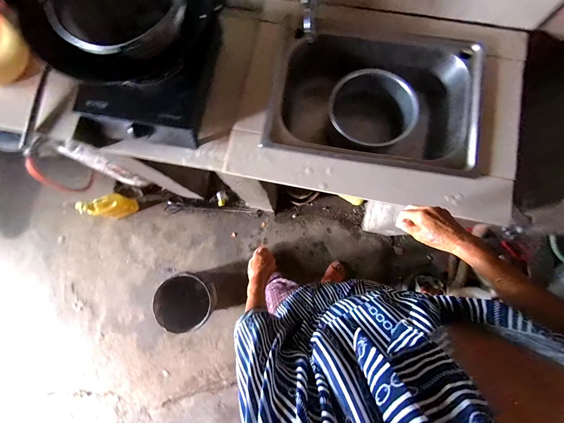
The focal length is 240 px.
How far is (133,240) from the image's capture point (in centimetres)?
127.0

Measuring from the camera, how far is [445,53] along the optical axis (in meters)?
0.625

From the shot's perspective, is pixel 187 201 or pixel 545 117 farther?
pixel 187 201

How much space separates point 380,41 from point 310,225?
2.728 feet

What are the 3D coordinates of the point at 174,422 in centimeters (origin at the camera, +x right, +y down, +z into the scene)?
(-50.8, 99.6, 115.0)

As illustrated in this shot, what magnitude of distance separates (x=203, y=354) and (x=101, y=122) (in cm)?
109.9

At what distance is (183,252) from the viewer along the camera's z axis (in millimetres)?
1254

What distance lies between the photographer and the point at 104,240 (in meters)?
1.280

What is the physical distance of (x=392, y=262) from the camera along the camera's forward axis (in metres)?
1.251

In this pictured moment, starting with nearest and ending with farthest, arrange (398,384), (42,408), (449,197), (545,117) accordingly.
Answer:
(398,384)
(449,197)
(545,117)
(42,408)

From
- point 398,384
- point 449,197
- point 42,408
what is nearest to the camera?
point 398,384

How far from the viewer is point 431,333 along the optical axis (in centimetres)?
18.4

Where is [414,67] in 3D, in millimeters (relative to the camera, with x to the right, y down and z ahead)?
(379, -412, 694)

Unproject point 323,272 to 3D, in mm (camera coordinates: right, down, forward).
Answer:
(213, 310, 1244)

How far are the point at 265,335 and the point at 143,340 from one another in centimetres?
118.5

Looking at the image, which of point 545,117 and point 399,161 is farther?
point 545,117

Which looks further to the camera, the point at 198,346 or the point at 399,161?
the point at 198,346

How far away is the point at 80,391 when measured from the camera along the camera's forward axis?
3.829ft

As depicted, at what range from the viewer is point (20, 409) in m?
1.145

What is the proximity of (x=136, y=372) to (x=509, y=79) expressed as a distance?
1783 mm

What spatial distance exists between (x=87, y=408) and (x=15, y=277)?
2.627ft

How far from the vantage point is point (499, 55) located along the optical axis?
2.004ft

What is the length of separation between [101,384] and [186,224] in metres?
0.858
